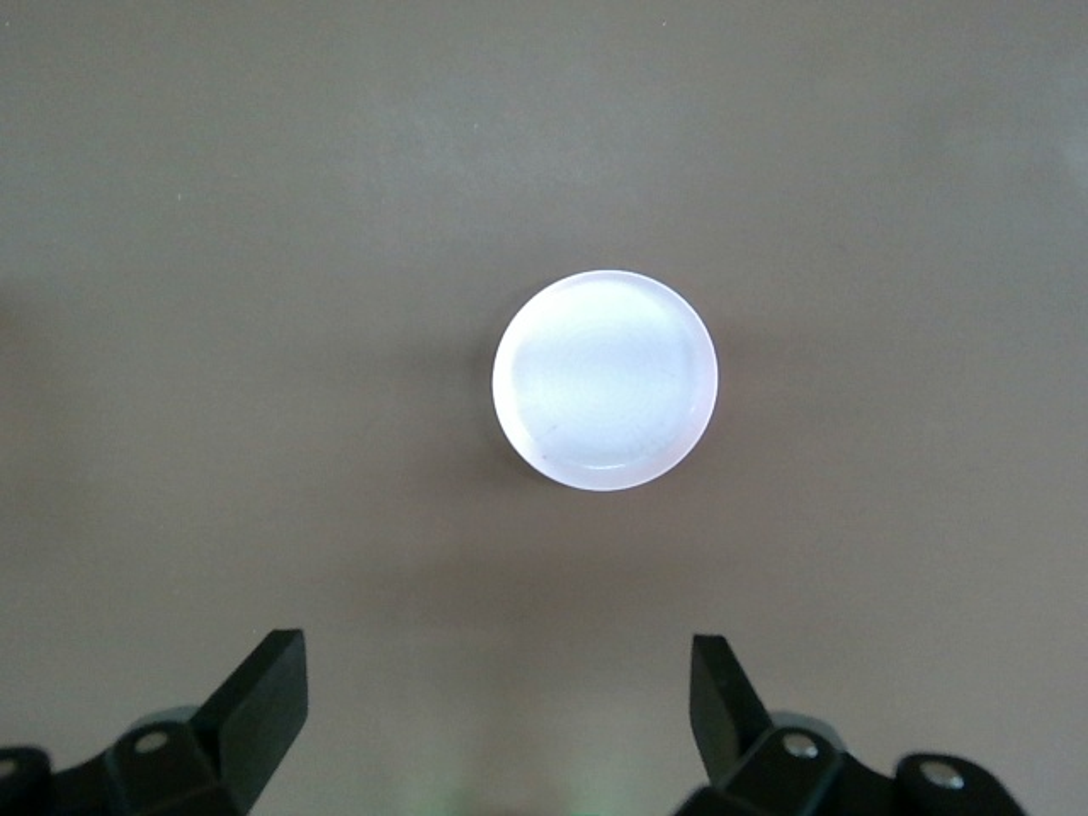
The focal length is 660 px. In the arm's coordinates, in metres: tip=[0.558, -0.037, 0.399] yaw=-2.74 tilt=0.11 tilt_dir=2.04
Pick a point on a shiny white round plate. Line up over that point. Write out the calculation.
Shiny white round plate: pixel (606, 364)
Going straight down, the gripper lands at: (527, 376)
Offset right in the picture ≈ 0.067 m
Offset up in the picture ≈ 0.009 m
Picture right, in the arm's axes = (cos(yaw), sin(yaw)) = (cos(-2.74), sin(-2.74)) = (-0.920, -0.391)
Picture up, in the arm's axes = (-sin(yaw), cos(yaw)) = (0.391, -0.920)
Move = offset right · picture right + offset up · picture up = 0.067 · (-0.920, -0.391) + 0.009 · (0.391, -0.920) = (-0.058, -0.034) m
Target = tip + move = (0.558, -0.037) + (-0.058, -0.034) = (0.500, -0.071) m
Length of the move = √((-0.058)² + (-0.034)²) = 0.067 m
Lined up before moving (within 0.02 m)? 0.067 ≥ 0.02, so no
